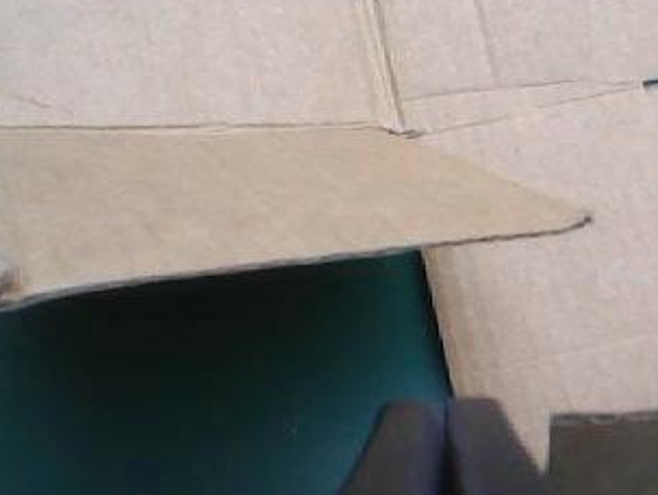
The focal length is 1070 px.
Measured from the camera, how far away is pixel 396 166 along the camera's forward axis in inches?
8.79

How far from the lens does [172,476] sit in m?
0.227

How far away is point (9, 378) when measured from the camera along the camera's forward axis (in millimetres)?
237

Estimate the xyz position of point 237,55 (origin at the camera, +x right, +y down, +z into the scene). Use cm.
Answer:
(-2.1, -4.6, 25.5)

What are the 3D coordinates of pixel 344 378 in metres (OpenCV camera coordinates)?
(0.003, 0.028, 0.230)

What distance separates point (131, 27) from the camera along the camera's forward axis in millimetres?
260

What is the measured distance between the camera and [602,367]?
0.739 ft

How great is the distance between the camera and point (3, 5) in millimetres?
264

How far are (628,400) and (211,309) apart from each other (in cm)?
9.1

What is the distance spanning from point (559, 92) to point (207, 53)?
0.083m

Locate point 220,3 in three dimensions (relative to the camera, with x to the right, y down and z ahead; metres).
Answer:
(-0.026, -0.059, 0.260)

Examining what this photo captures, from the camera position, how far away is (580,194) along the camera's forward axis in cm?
23.7

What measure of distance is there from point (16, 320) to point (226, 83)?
7.0cm

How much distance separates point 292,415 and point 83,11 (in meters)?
0.110

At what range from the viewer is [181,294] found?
0.784 ft

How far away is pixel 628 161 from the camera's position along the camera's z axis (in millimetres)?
239

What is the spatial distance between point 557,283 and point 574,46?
0.192 feet

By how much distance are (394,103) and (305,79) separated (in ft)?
0.072
